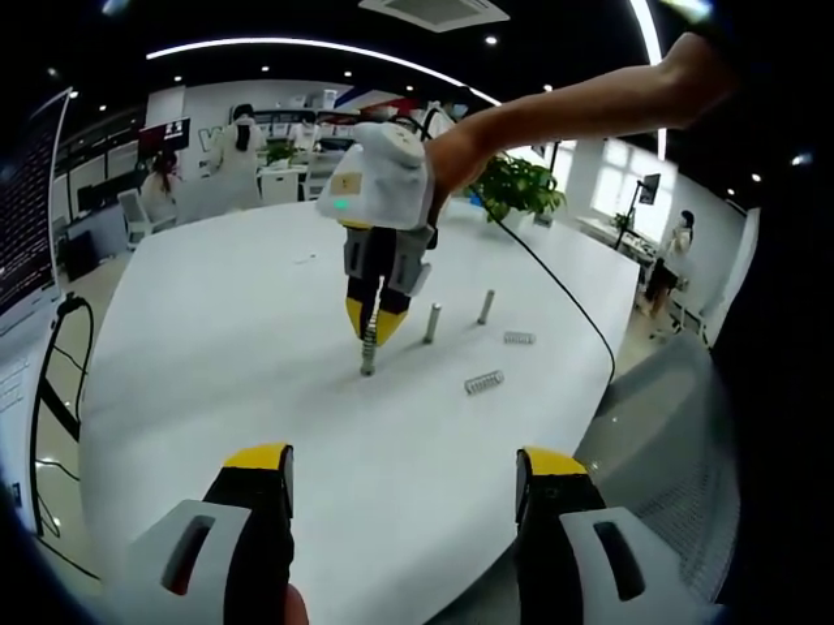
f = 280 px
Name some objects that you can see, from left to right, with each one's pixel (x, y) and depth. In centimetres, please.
green potted plant: [280, 152]; 272.3 cm
green potted plant: [510, 188]; 75.2 cm
green potted plant: [619, 222]; 289.7 cm

